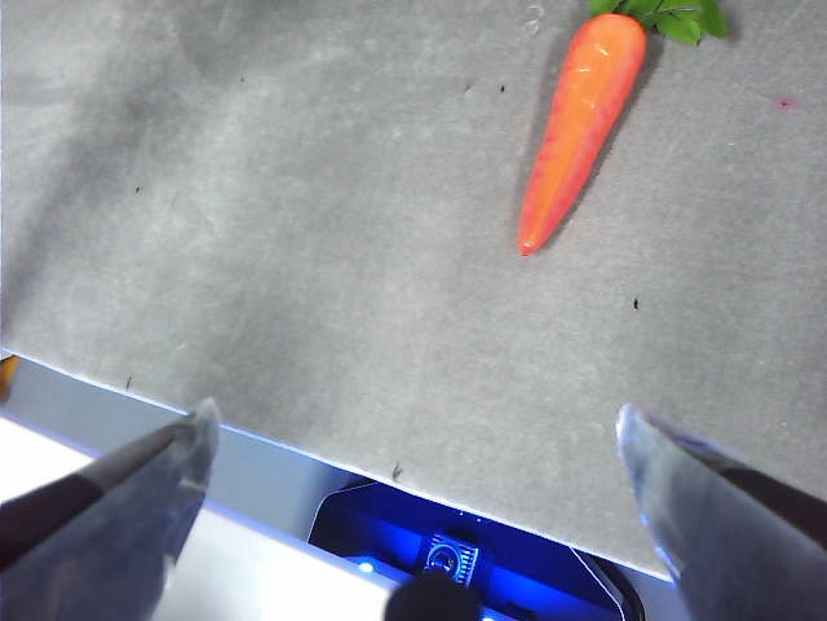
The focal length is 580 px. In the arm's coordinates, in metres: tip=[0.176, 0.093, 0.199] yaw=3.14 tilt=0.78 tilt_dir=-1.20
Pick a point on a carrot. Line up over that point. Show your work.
Carrot: at (582, 123)
Going straight down, the gripper lands at: (541, 477)
Gap right in the picture ≈ 0.038 m
Gap up in the picture ≈ 0.182 m
Picture right, in the arm's axes = (cos(yaw), sin(yaw)) = (cos(3.14), sin(3.14)) = (-1.000, 0.002)
Picture up, in the arm's axes = (-sin(yaw), cos(yaw)) = (-0.002, -1.000)
Move = gap right × picture right + gap up × picture up = 0.038 × (-1.000, 0.002) + 0.182 × (-0.002, -1.000) = (-0.038, -0.182) m
Goal = tip + move = (0.176, 0.093) + (-0.038, -0.182) = (0.138, -0.089) m
Length of the move = √((-0.038)² + (-0.182)²) = 0.186 m
Lined up already (within 0.02 m)? 0.186 ≥ 0.02, so no
